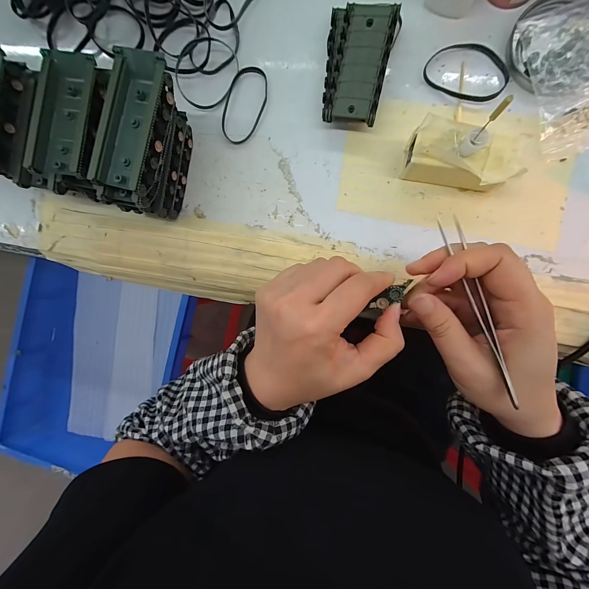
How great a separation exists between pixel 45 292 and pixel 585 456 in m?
0.845

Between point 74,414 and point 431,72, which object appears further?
point 74,414

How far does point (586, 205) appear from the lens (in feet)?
0.722

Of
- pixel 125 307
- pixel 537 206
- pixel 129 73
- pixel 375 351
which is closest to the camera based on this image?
pixel 375 351

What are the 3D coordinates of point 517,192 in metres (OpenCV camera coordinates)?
(0.196, -0.089, 0.226)

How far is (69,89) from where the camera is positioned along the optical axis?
216 mm

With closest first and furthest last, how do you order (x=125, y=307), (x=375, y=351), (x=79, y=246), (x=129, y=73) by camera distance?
(x=375, y=351)
(x=129, y=73)
(x=79, y=246)
(x=125, y=307)

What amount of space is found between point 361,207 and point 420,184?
0.055 meters

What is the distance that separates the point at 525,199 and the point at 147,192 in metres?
0.320

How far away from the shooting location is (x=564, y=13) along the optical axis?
0.702 feet

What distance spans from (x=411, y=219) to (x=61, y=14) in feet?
1.387

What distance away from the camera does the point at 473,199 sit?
232 millimetres

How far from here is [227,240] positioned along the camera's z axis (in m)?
0.254

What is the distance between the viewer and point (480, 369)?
15.7 centimetres

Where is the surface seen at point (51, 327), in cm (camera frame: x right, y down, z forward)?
(-56.8, 7.7, 60.4)

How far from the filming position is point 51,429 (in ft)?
2.124

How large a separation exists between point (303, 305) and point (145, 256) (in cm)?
20.0

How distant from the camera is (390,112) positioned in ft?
0.788

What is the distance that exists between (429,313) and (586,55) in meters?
0.261

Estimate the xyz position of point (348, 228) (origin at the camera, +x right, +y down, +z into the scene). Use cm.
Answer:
(5.1, -6.3, 24.7)

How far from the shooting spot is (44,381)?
617mm

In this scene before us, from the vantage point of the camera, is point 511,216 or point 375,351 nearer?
point 375,351

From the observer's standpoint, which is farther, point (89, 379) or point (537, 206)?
point (89, 379)
